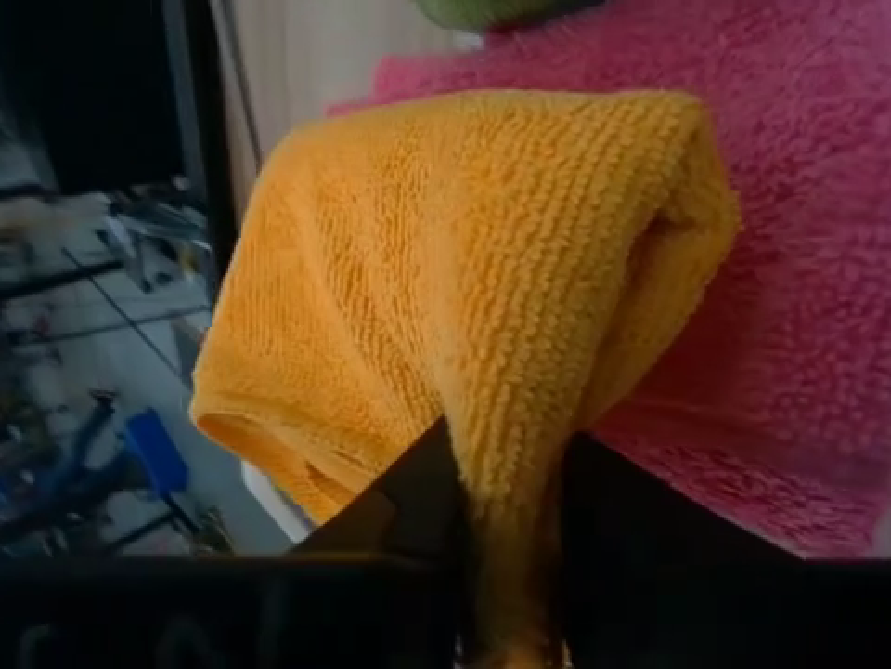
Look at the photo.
1. how much do we shift the wrist sideways to center the fingers on the folded pink towel at [858, 279]
Answer in meters. A rough figure will do.
Approximately 0.08m to the right.
2. Tell the distance of the fingers tips to the folded orange towel at [468, 316]. Answer in meters. A rough figure will do.
Close to 0.03m.
3. how much further forward from the fingertips to the folded pink towel at [858, 279]
Answer in meters. A rough figure will do.
Approx. 0.04m.
4. Determine, in the wrist camera frame, whether the TCP must shift up or down to point straight at the folded pink towel at [858, 279].
I'd say up.
